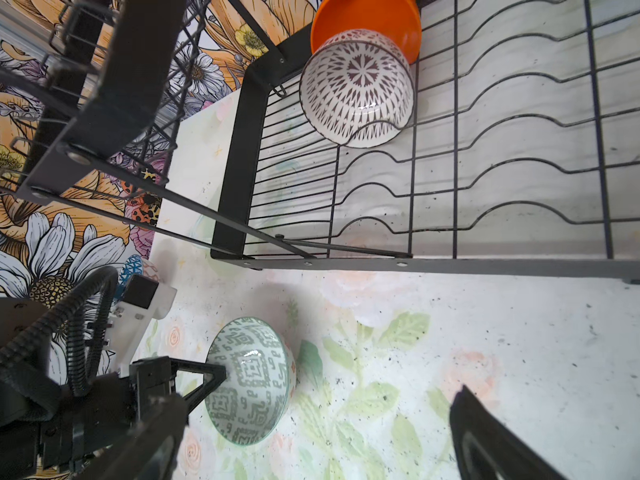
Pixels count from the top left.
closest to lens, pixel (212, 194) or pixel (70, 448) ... pixel (70, 448)
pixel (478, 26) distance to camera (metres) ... 0.26
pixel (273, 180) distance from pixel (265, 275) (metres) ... 0.14
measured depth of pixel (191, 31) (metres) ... 0.48
